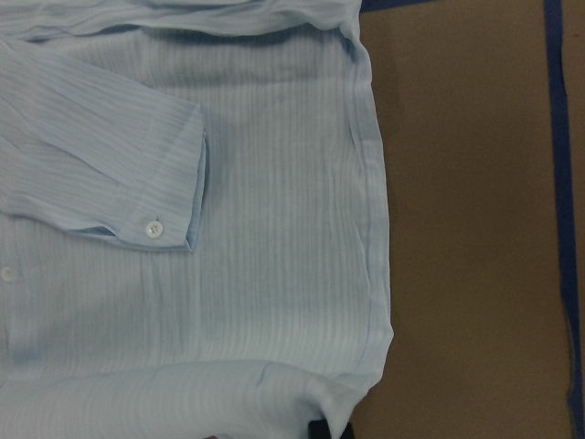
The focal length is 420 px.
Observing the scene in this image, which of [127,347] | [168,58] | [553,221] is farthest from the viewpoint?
[127,347]

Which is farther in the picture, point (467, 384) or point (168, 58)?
point (168, 58)

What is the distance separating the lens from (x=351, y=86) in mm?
270

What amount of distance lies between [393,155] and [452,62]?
0.221 feet

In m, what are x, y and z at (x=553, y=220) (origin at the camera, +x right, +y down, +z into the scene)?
(0.159, 0.002, 0.258)

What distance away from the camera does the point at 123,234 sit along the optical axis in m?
0.305

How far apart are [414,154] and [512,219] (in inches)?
2.84

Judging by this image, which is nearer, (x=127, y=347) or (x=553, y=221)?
(x=553, y=221)

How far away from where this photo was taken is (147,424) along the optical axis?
22.0 cm

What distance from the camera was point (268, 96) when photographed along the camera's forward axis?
0.935ft

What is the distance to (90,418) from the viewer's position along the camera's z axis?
0.808ft

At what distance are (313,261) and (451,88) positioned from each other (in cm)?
14.2

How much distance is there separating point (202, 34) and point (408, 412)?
0.288 meters

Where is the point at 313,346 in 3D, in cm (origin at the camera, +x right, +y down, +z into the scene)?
(1.4, 8.7, 28.7)

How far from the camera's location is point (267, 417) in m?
0.182

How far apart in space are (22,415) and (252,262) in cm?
18.0

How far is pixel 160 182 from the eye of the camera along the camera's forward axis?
29.8 cm

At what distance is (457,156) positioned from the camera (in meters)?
0.267

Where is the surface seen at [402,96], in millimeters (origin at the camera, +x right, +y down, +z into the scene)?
(70, -78, 272)

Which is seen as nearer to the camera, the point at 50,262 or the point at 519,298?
the point at 519,298

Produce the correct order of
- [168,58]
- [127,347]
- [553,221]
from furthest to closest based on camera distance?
1. [127,347]
2. [168,58]
3. [553,221]

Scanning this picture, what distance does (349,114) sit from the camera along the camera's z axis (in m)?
0.272

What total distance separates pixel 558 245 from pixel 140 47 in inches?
11.96
